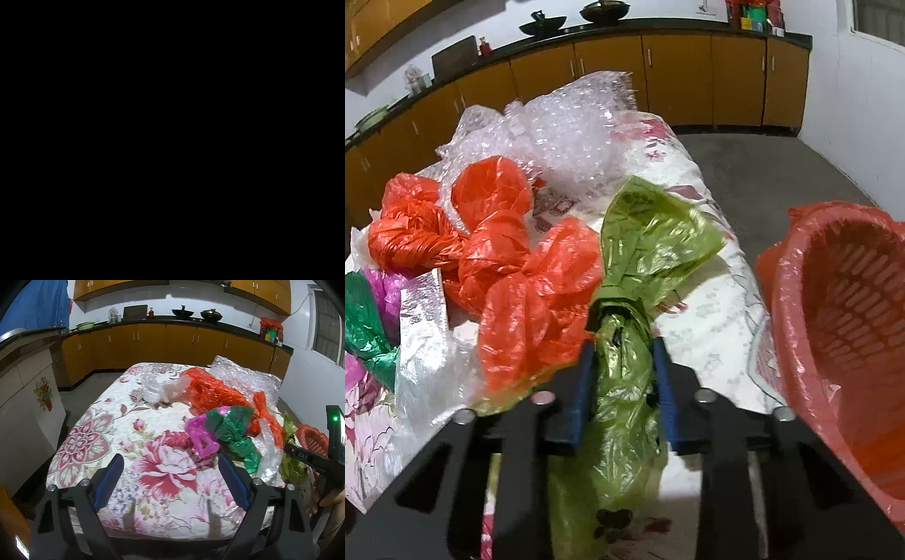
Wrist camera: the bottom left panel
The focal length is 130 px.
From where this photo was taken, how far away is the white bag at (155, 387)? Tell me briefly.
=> Its depth is about 29.4 cm.
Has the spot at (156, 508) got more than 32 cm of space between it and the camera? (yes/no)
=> no
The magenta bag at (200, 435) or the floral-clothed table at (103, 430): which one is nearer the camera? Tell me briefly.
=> The magenta bag, it seems.
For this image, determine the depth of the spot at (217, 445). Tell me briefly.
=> 17.6 cm from the camera.
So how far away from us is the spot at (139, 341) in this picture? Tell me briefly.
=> Depth: 142.4 cm.
